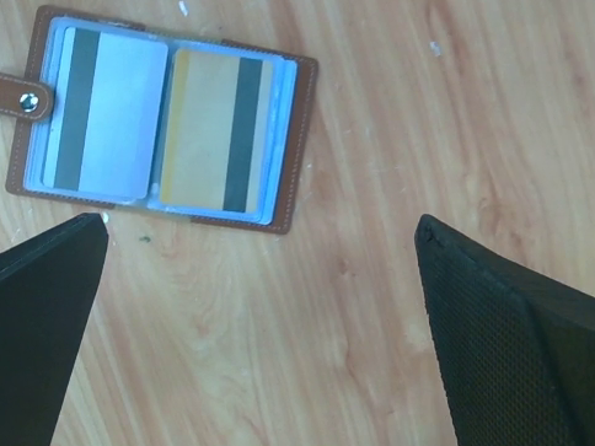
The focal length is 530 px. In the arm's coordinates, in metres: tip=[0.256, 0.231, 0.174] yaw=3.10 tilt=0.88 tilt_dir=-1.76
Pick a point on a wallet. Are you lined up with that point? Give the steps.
Wallet: pixel (159, 113)
Spot straight below the gripper: (219, 193)
Gap right in the picture ≈ -0.032 m
Gap up in the picture ≈ 0.044 m
Picture right, in the arm's axes = (cos(yaw), sin(yaw)) = (cos(3.10), sin(3.10)) = (-0.999, 0.042)
Picture up, in the arm's axes = (-sin(yaw), cos(yaw)) = (-0.042, -0.999)
Move = gap right × picture right + gap up × picture up = -0.032 × (-0.999, 0.042) + 0.044 × (-0.042, -0.999) = (0.030, -0.045) m
Target = tip + move = (0.256, 0.231) + (0.030, -0.045) = (0.286, 0.186) m
Distance to move = √(0.030² + (-0.045)²) = 0.054 m
Lined up (within 0.02 m)? 0.054 ≥ 0.02, so no
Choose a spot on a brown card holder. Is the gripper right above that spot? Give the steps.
Brown card holder: pixel (17, 95)
Spot straight below the gripper: (219, 193)
Gap right in the picture ≈ -0.104 m
Gap up in the picture ≈ 0.052 m
Picture right, in the arm's axes = (cos(yaw), sin(yaw)) = (cos(3.10), sin(3.10)) = (-0.999, 0.042)
Picture up, in the arm's axes = (-sin(yaw), cos(yaw)) = (-0.042, -0.999)
Move = gap right × picture right + gap up × picture up = -0.104 × (-0.999, 0.042) + 0.052 × (-0.042, -0.999) = (0.102, -0.056) m
Target = tip + move = (0.256, 0.231) + (0.102, -0.056) = (0.358, 0.175) m
Distance to move = √(0.102² + (-0.056)²) = 0.116 m
Lined up (within 0.02 m)? 0.116 ≥ 0.02, so no
